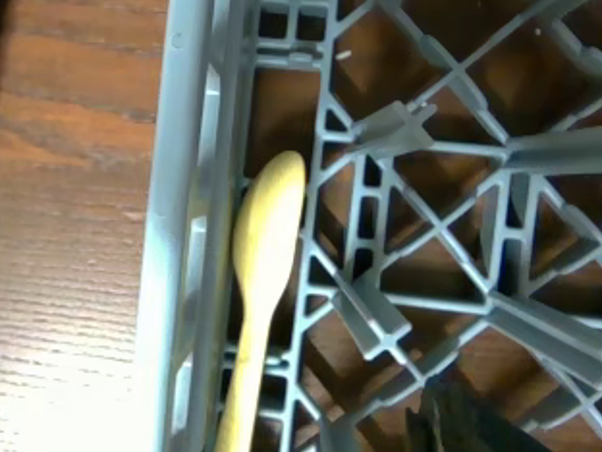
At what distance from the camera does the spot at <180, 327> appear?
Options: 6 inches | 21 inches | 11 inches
6 inches
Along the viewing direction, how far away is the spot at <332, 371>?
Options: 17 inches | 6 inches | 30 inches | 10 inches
10 inches
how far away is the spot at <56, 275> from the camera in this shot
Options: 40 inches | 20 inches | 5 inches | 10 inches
10 inches
